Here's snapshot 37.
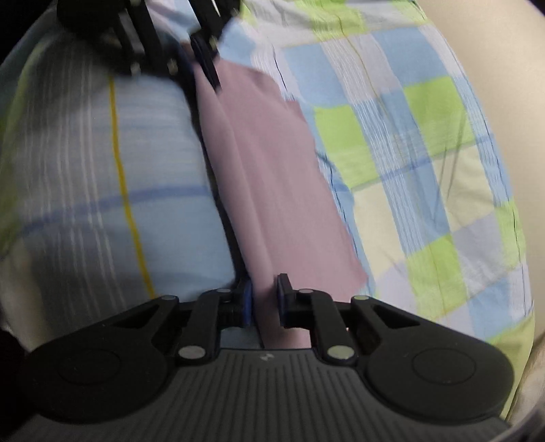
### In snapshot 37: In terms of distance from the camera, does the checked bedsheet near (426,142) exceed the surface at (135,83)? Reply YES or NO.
YES

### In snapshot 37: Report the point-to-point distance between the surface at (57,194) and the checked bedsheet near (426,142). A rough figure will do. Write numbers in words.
sixty-three centimetres

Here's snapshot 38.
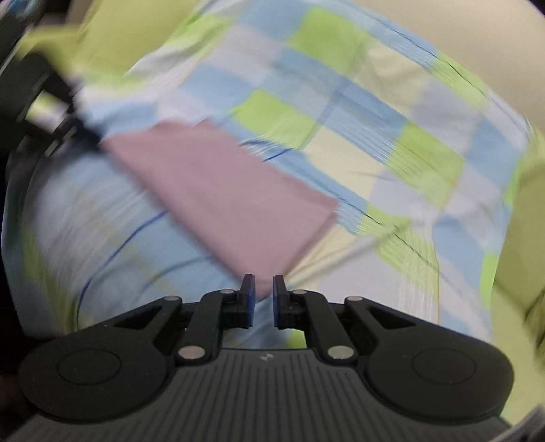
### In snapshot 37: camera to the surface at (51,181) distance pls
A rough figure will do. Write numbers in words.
ten centimetres

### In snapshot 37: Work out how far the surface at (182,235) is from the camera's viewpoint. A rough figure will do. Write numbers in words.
fourteen centimetres

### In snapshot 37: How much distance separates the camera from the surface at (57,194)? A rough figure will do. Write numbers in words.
eleven centimetres

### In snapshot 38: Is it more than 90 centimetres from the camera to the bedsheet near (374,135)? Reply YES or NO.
NO

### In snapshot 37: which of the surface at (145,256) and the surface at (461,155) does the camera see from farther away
the surface at (461,155)

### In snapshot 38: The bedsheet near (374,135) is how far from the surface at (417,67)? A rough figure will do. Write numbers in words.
twenty-three centimetres

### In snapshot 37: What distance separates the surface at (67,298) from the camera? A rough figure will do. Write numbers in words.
ten centimetres

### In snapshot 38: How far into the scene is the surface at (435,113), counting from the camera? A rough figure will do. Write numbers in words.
forty-nine centimetres

